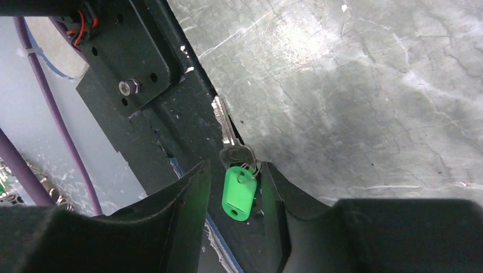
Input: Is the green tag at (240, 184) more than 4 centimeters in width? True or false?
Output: false
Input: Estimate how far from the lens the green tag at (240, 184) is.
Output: The camera is 16.4 centimeters from the green tag at (240, 184).
